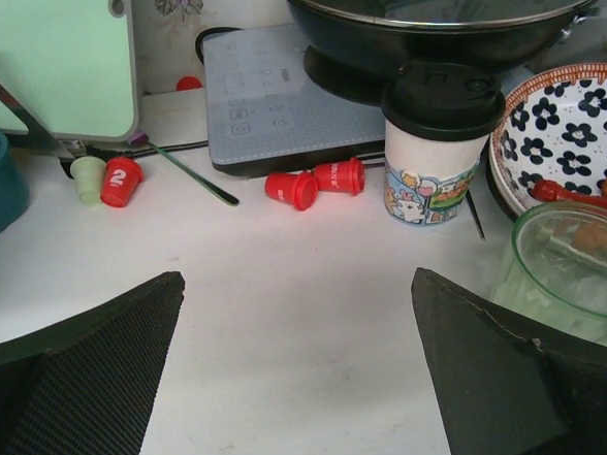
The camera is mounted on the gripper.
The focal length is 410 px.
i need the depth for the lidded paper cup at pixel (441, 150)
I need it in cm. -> 29.1 cm
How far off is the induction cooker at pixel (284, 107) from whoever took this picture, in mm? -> 415 mm
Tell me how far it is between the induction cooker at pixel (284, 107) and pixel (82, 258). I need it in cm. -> 24.0 cm
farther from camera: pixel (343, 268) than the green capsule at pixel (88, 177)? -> nope
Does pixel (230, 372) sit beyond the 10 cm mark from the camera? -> yep
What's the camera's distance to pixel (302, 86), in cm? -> 44.1 cm
